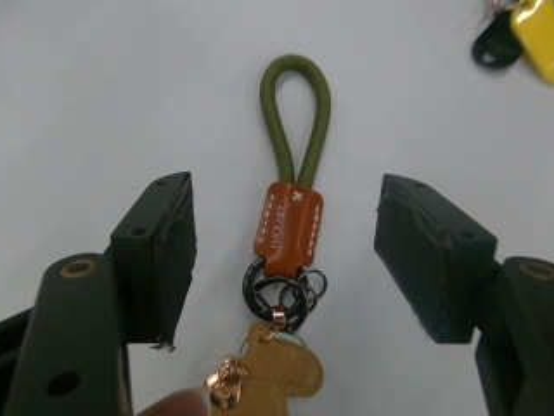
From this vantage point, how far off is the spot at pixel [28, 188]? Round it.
Depth: 6 in.
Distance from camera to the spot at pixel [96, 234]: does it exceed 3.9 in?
Yep
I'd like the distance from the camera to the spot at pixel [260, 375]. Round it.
Close to 6 in.
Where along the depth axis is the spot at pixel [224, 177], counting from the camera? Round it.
Its depth is about 7 in.
